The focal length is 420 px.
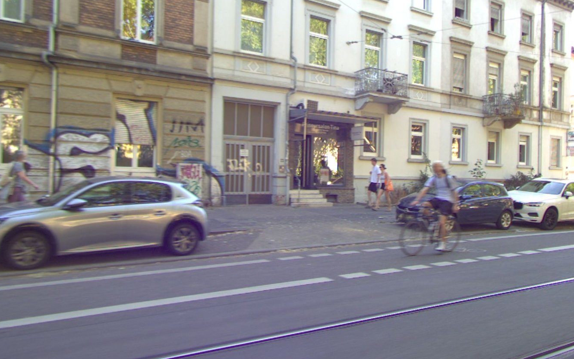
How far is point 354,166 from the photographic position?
60.4 feet

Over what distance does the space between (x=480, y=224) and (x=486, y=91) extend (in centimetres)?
1349

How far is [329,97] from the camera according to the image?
1762 centimetres

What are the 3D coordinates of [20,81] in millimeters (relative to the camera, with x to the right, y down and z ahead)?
(-7580, -2694, 12221)

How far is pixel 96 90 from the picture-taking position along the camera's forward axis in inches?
510

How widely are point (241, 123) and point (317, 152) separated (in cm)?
871

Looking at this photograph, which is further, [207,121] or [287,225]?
[207,121]

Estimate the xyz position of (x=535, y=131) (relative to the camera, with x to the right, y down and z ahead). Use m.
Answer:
(15.00, -2.77, 25.26)

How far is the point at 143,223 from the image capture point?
7845 mm

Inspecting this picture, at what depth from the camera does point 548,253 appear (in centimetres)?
835

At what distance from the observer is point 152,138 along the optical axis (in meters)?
14.1

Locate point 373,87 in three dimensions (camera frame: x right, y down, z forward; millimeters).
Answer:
(3714, -3789, 18056)

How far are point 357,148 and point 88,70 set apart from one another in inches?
426

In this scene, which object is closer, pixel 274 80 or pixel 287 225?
pixel 287 225

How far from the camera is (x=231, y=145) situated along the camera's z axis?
51.4 ft

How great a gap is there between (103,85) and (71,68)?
96 cm

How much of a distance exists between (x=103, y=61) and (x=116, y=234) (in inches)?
286

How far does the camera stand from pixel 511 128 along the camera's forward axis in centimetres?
2407

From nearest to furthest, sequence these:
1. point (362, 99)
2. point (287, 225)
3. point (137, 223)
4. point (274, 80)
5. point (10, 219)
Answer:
point (10, 219), point (137, 223), point (287, 225), point (274, 80), point (362, 99)

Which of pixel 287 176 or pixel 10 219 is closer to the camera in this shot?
pixel 10 219

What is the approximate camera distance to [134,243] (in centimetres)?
781

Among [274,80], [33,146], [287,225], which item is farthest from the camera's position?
[274,80]

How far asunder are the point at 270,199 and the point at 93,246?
9306 millimetres
